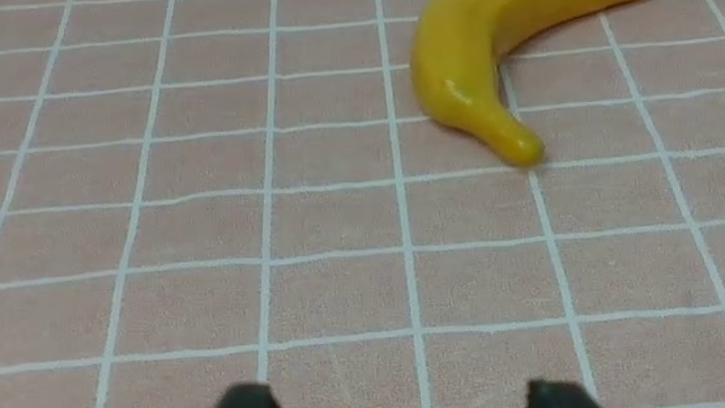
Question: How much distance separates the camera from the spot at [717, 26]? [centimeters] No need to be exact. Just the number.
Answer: 47

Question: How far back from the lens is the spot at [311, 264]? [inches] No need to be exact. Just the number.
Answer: 15

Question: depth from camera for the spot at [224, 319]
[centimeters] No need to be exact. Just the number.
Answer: 35

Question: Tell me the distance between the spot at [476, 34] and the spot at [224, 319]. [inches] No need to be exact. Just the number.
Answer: 6

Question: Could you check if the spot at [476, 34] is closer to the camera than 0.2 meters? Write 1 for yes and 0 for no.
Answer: 0

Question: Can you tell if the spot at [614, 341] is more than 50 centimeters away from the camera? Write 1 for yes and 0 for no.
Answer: 0

